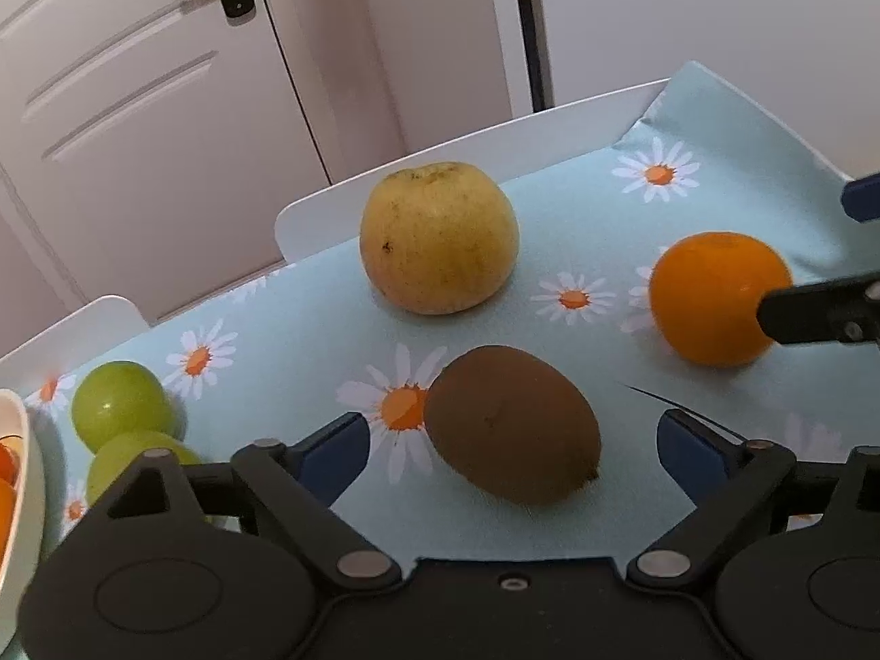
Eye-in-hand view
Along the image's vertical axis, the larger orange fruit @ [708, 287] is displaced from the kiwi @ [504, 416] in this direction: up.
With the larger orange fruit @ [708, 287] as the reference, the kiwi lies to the left in the picture.
